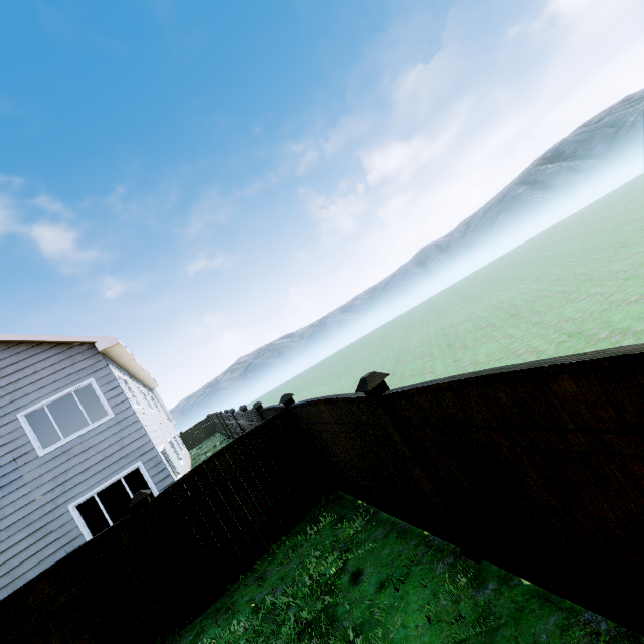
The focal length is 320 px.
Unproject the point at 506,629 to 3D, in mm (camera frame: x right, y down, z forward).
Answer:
(1541, 2566, 2688)

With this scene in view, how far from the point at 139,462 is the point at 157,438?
210cm

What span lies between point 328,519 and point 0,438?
31.5 feet

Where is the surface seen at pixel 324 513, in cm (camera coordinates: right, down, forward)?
(5, 363, 610)

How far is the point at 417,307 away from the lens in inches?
1697

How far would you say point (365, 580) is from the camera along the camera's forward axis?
158 inches

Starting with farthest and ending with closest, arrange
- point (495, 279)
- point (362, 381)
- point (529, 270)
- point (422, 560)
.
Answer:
1. point (495, 279)
2. point (529, 270)
3. point (422, 560)
4. point (362, 381)

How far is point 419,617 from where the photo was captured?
3.15 meters

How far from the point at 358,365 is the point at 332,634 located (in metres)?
19.8

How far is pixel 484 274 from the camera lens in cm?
3344

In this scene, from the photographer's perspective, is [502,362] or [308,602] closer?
[308,602]

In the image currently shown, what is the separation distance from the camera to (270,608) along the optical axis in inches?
179

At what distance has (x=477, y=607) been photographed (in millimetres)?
2982

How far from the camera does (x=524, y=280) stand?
17891 mm

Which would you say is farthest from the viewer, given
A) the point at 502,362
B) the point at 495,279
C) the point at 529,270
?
the point at 495,279

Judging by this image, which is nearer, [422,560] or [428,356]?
[422,560]

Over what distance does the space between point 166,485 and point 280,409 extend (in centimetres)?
564

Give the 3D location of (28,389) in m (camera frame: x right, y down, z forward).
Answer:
(-8.61, 1.99, 9.45)

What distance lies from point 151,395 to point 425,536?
2139 centimetres

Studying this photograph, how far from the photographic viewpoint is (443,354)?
1223cm

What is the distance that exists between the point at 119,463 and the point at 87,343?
153 inches

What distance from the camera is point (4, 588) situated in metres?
8.23
